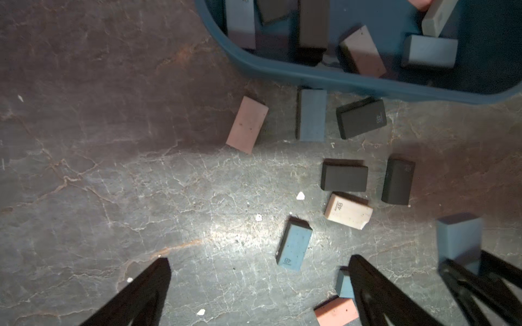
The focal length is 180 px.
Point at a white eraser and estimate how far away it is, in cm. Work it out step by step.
Location: (347, 210)
Edge pixels: (327, 205), (369, 220)
Span in the image = √((369 − 327)² + (220 − 205)²) = 45 px
Physical span ≈ 4.7 cm
Depth = focal length × physical span / span in the image = 180 × 4.7 / 45 = 18.8 cm
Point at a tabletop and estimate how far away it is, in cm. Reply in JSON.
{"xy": [113, 183], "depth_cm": 17.3}
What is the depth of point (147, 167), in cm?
17.4
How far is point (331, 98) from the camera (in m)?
0.182
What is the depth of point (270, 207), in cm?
19.1
